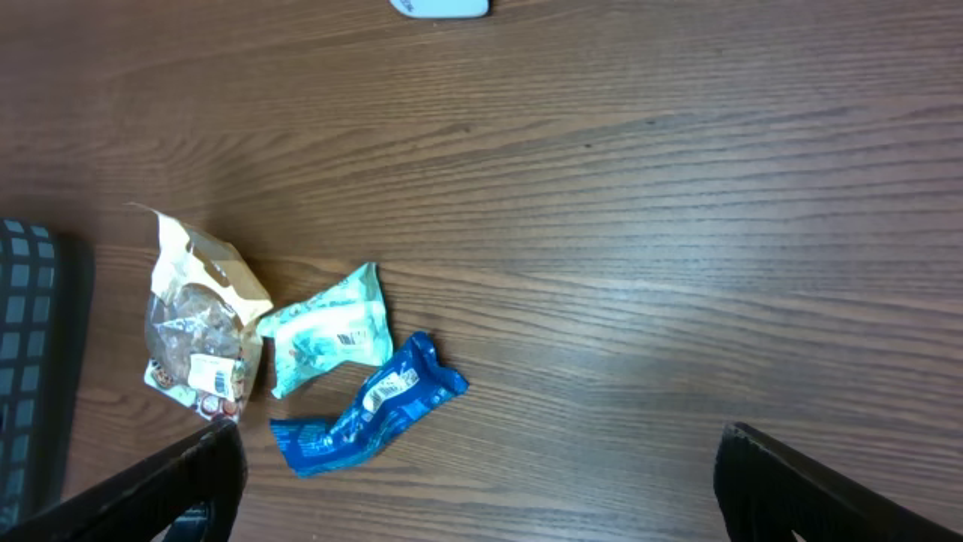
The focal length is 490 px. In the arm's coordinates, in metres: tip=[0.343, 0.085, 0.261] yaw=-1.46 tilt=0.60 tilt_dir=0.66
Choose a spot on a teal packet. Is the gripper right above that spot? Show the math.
Teal packet: at (325, 330)
Going straight down, the gripper lands at: (608, 344)
Error right in the image ≈ -0.219 m
Error up in the image ≈ 0.007 m
Image right, in the arm's axes = (cos(yaw), sin(yaw)) = (cos(-1.46), sin(-1.46)) = (0.111, -0.994)
Image up, in the arm's axes = (-sin(yaw), cos(yaw)) = (0.994, 0.111)
Move = error right × image right + error up × image up = -0.219 × (0.111, -0.994) + 0.007 × (0.994, 0.111) = (-0.017, 0.218) m
Target = tip + move = (0.343, 0.085) + (-0.017, 0.218) = (0.326, 0.303) m
Distance to move = √((-0.017)² + 0.218²) = 0.219 m
Lined up (within 0.02 m)? 0.219 ≥ 0.02, so no
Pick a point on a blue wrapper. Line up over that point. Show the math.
Blue wrapper: at (413, 384)
Going straight down, the gripper lands at: (608, 344)
Error right in the image ≈ -0.142 m
Error up in the image ≈ -0.032 m
Image right, in the arm's axes = (cos(yaw), sin(yaw)) = (cos(-1.46), sin(-1.46)) = (0.111, -0.994)
Image up, in the arm's axes = (-sin(yaw), cos(yaw)) = (0.994, 0.111)
Move = error right × image right + error up × image up = -0.142 × (0.111, -0.994) + (-0.032) × (0.994, 0.111) = (-0.048, 0.138) m
Target = tip + move = (0.343, 0.085) + (-0.048, 0.138) = (0.295, 0.223) m
Distance to move = √((-0.048)² + 0.138²) = 0.146 m
Already lined up (within 0.02 m)? 0.146 ≥ 0.02, so no
